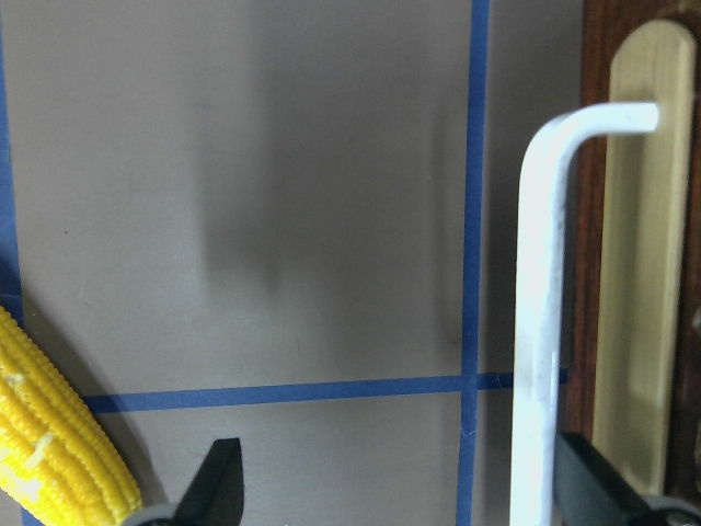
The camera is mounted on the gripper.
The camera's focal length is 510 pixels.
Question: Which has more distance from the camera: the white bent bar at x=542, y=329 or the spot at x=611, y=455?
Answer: the spot at x=611, y=455

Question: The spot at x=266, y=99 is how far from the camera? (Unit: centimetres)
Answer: approximately 25.9 centimetres

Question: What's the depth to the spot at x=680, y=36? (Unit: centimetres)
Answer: approximately 14.4 centimetres

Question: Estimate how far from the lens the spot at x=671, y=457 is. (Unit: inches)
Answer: approximately 6.1 inches

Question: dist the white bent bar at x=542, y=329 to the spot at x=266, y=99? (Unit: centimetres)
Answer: approximately 18.6 centimetres

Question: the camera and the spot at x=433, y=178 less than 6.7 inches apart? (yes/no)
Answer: no

